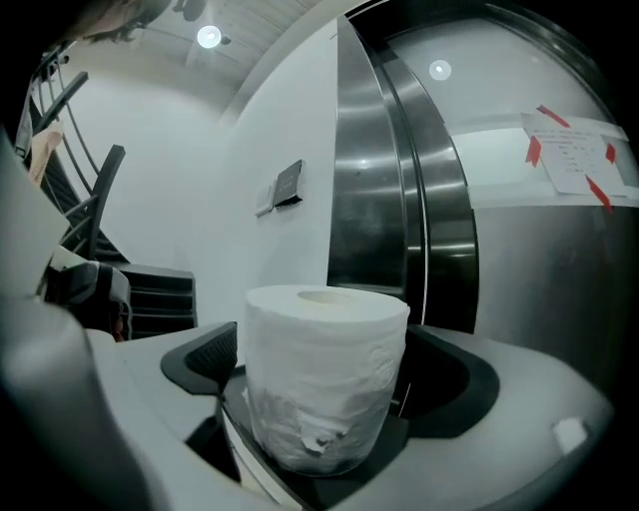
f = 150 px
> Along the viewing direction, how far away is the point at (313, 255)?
About 9.4 inches.
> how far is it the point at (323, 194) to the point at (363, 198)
About 4.8 inches.
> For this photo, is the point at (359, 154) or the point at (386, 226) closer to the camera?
The point at (386, 226).
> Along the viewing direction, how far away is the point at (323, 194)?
About 9.5 inches.
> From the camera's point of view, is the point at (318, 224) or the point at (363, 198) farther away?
The point at (318, 224).
